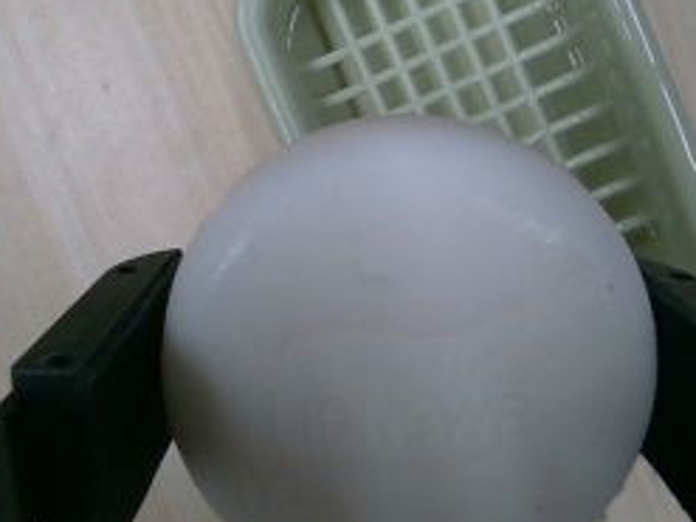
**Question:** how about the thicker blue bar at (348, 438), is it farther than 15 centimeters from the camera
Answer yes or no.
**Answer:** not visible

